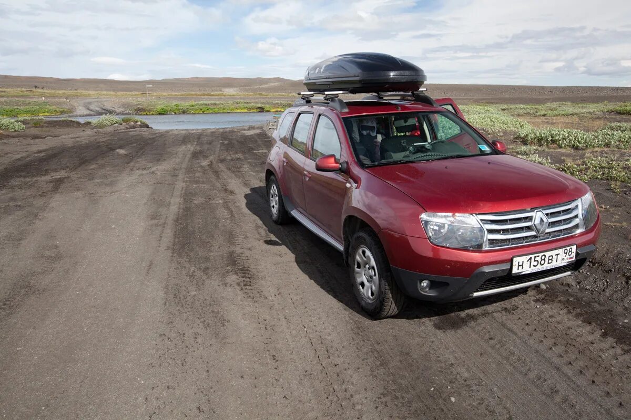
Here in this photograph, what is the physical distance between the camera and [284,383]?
3.45 metres

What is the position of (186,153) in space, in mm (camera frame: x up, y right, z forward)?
(1719, -3910, 15414)

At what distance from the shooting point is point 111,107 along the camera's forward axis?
59156mm

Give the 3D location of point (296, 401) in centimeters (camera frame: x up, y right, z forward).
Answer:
(-123, -12, 326)

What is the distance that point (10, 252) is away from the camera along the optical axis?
248 inches

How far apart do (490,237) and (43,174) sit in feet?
36.4

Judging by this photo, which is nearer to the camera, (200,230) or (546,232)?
(546,232)

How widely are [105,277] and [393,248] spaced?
3.25 m

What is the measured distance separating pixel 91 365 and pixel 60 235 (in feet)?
12.7

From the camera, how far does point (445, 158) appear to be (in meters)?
4.90

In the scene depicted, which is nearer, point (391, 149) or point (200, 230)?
point (391, 149)

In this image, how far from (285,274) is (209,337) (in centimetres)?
153

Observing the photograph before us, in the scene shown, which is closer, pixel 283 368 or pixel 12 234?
pixel 283 368

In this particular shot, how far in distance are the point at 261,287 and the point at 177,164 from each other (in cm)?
884

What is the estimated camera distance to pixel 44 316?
4527 millimetres

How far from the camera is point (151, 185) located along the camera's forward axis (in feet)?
34.1

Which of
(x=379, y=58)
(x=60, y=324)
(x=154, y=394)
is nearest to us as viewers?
(x=154, y=394)

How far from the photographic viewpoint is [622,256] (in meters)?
5.28

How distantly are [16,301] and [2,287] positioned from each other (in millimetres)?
475

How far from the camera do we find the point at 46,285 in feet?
17.2

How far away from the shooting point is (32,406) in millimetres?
3246

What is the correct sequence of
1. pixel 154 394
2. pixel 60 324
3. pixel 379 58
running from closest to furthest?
pixel 154 394 < pixel 60 324 < pixel 379 58

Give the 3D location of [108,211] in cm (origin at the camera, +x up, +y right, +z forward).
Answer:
(-2, -340, 830)
